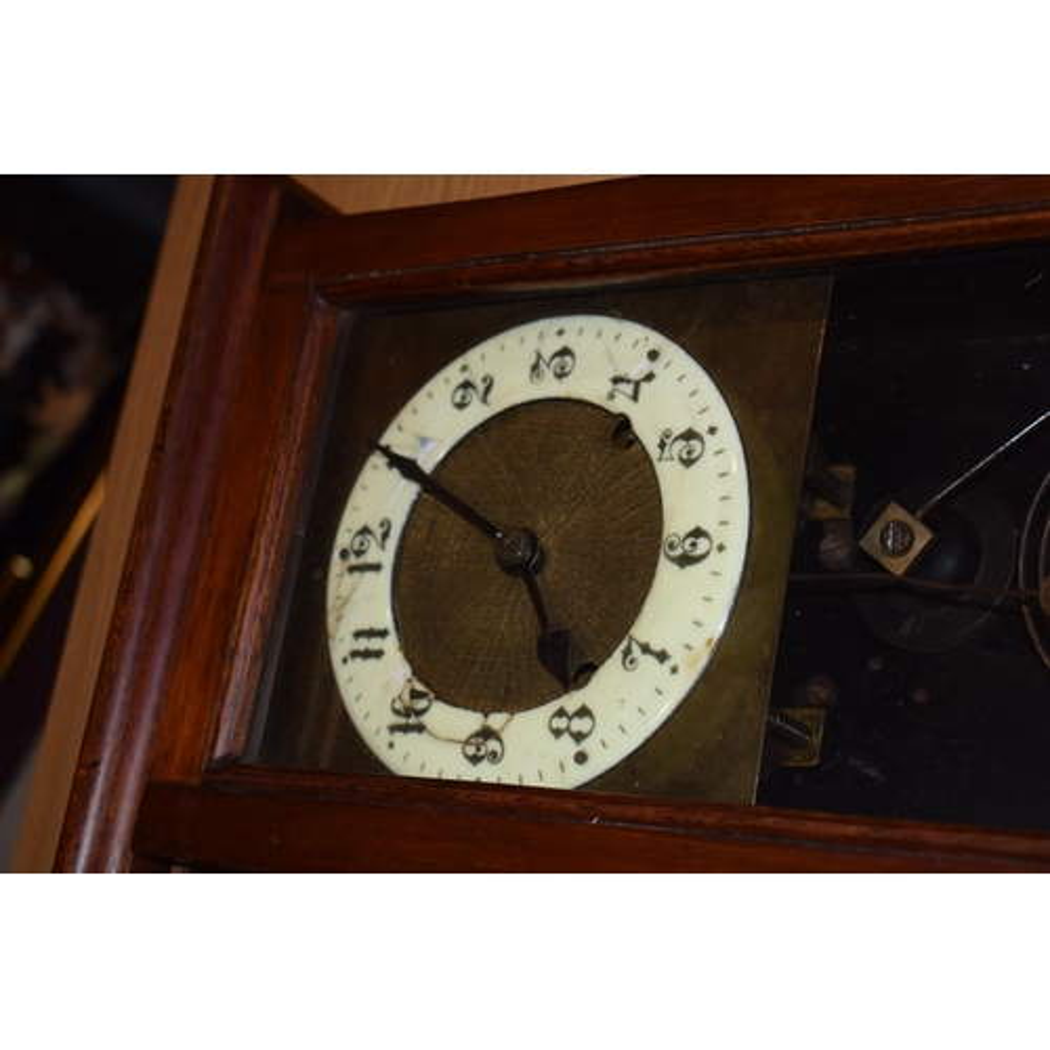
how far is it the surface at (853, 450) to the clock dial at pixel (563, 597)
Answer in a sentence. Answer: The distance of the surface at (853, 450) from the clock dial at pixel (563, 597) is about 12.0cm.
I want to know how far the clock dial is from the camera. Answer in a sentence. Answer: From the viewpoint of this photo, the clock dial is 73.2cm away.
In this photo, does the minute hand at pixel (460, 509) lie less than 59cm from the point the shot was taken from? Return a boolean. Answer: False
